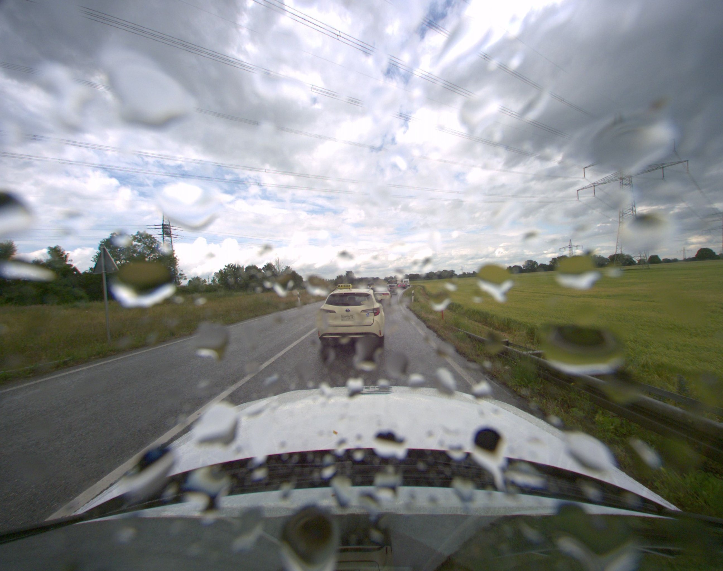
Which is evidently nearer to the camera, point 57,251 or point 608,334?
point 608,334

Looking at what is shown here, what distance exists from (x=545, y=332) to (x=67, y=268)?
5614cm

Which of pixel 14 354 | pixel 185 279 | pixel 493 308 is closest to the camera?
pixel 14 354

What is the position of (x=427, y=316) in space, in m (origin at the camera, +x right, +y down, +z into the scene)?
(2.75, 1.43, 12.14)

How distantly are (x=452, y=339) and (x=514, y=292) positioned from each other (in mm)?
33530

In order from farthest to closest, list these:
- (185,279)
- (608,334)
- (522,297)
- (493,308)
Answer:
(185,279) > (522,297) > (493,308) > (608,334)

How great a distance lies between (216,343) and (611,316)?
17.3 metres

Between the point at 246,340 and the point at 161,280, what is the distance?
5366cm

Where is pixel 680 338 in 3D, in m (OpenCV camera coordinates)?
(10.05, 1.74, 8.67)

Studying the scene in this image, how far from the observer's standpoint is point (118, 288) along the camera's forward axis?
48.4 m

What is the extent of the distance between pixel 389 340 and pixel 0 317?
90.6 ft

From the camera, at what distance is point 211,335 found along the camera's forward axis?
28.8 feet

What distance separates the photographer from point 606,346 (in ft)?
25.8

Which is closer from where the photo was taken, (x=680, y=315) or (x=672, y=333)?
(x=672, y=333)

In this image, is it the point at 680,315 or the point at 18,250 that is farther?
the point at 18,250

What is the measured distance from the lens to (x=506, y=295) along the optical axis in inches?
1225

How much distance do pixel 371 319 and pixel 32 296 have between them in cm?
4275

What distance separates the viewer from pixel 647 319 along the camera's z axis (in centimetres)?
1176

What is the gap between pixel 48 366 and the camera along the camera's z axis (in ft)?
17.8

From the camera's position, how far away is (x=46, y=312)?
20767 mm

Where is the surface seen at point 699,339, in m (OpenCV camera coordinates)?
(10.43, 1.71, 8.46)

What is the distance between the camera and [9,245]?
34.3 metres

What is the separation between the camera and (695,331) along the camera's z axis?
31.0 feet
